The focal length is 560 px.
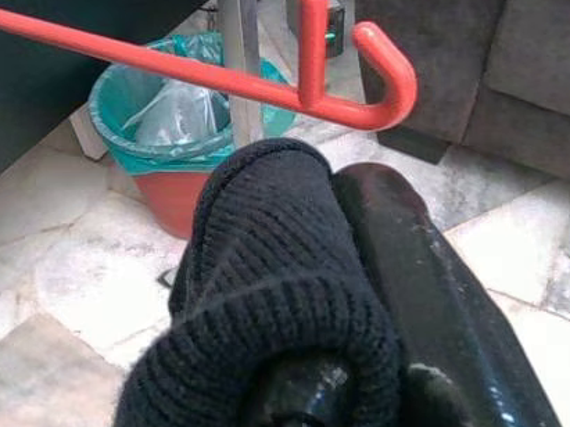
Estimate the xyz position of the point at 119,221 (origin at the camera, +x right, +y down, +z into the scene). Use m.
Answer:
(-0.296, 0.013, 0.994)

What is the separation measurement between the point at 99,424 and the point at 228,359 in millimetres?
804

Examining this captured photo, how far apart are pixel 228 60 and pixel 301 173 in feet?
1.237

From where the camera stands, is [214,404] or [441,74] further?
[441,74]

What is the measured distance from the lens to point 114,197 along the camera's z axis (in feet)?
3.377

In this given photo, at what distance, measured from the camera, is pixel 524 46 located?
75.6 centimetres

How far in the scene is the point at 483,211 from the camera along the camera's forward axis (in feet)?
3.235

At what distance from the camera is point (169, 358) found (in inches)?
2.61

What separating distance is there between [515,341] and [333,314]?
0.024m

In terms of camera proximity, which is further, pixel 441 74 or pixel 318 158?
pixel 441 74

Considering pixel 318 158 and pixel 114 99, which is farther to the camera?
pixel 114 99

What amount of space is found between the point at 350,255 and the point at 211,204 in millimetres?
24

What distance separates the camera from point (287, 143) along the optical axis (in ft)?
0.294

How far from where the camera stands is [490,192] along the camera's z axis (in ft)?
3.317

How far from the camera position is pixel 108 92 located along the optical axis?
0.827m

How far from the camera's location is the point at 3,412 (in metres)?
0.788

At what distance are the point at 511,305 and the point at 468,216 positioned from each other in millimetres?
169

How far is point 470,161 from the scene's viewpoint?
1.056 metres

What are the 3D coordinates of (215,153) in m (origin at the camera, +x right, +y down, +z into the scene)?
(-0.093, -0.082, 0.753)

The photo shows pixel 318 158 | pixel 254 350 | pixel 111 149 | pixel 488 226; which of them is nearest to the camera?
pixel 254 350

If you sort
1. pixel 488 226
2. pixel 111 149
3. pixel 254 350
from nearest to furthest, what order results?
pixel 254 350 < pixel 111 149 < pixel 488 226

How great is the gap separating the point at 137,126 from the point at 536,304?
66.0 cm

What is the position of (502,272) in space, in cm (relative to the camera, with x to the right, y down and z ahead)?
(33.9, 9.1, 91.4)
